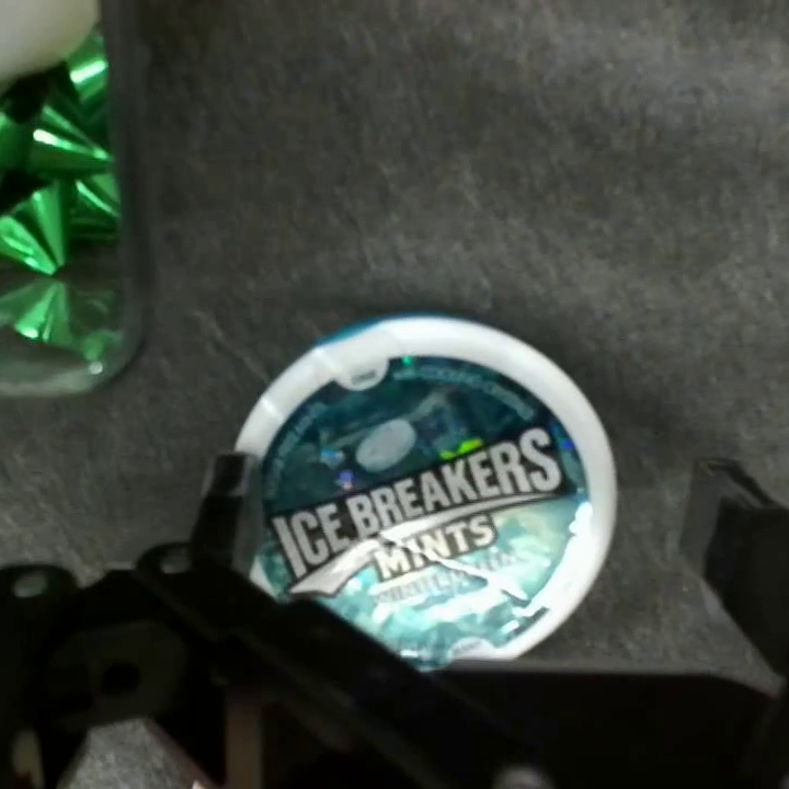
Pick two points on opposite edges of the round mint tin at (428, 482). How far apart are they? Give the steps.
True span ≈ 7.5 cm
Endpoints: (259, 401), (601, 566)
Apparent span = sqrt((601 - 259)^2 + (566 - 401)^2) = 380 px
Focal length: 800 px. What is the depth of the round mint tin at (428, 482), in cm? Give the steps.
Depth = focal length * true span / apparent span = 800 * 7.5 / 380 = 15.8 cm
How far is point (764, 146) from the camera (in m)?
0.162
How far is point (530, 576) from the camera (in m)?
0.161
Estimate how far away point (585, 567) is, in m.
0.160
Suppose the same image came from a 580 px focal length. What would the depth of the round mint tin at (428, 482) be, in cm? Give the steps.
Depth = focal length * true span / apparent span = 580 * 7.5 / 380 = 11.4 cm
